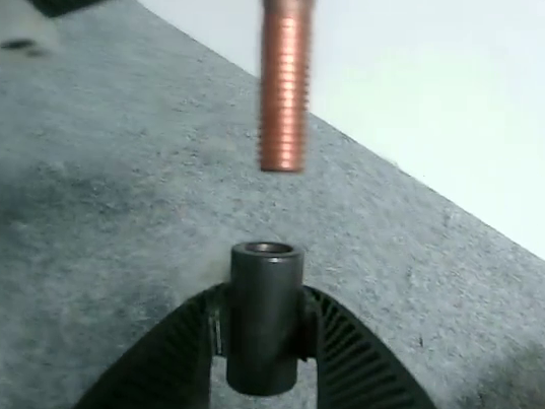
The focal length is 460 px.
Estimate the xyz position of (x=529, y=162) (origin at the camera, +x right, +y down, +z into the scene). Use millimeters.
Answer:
(236, -38, 414)

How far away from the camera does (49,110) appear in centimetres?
37.0

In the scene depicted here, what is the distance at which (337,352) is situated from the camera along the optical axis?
0.327ft

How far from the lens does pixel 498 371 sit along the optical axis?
293mm

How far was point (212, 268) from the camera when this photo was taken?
0.940 ft

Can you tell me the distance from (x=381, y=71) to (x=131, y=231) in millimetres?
309

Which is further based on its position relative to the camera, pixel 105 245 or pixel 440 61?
pixel 440 61

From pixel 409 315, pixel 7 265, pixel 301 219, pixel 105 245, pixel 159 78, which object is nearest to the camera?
pixel 7 265

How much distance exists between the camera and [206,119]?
0.44m

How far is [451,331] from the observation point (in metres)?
0.31

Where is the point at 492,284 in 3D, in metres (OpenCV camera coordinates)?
(0.180, 0.066, 0.369)

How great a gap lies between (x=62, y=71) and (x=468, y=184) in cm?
39.9

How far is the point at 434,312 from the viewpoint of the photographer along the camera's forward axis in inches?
12.54

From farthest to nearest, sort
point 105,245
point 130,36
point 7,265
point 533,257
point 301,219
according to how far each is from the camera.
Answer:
point 130,36 → point 533,257 → point 301,219 → point 105,245 → point 7,265

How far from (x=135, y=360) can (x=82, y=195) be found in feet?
0.78

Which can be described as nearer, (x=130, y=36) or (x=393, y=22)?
(x=393, y=22)

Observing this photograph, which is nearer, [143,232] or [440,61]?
[143,232]

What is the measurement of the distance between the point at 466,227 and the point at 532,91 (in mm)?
133

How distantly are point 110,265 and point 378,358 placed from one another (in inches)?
8.04

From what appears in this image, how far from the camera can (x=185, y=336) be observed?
10.3 cm

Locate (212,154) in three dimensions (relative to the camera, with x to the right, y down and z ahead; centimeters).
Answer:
(-5.1, -4.3, 39.3)

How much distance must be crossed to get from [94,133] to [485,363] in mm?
328

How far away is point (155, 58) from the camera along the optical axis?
0.51m
